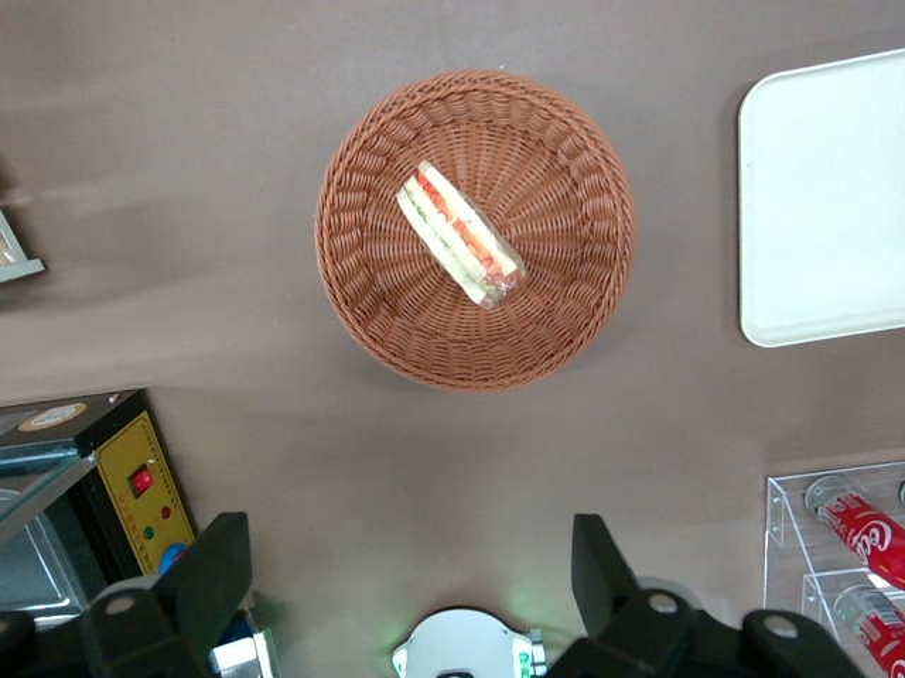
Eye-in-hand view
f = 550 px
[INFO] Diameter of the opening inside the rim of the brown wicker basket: 27.4 centimetres
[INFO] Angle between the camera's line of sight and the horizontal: 71°
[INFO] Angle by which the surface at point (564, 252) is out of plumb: 90°
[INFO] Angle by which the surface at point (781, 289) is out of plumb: 89°
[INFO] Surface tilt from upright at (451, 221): 49°
